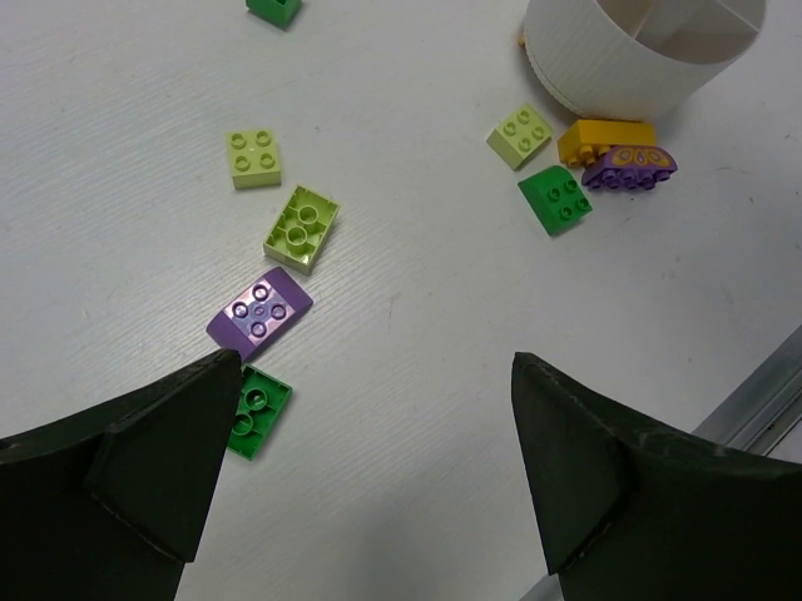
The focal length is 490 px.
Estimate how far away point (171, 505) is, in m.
0.104
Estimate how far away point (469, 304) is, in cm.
35.0
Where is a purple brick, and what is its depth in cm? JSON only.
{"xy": [266, 309], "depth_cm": 30.3}
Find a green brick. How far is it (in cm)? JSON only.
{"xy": [553, 193], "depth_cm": 36.1}
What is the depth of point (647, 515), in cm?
6.9
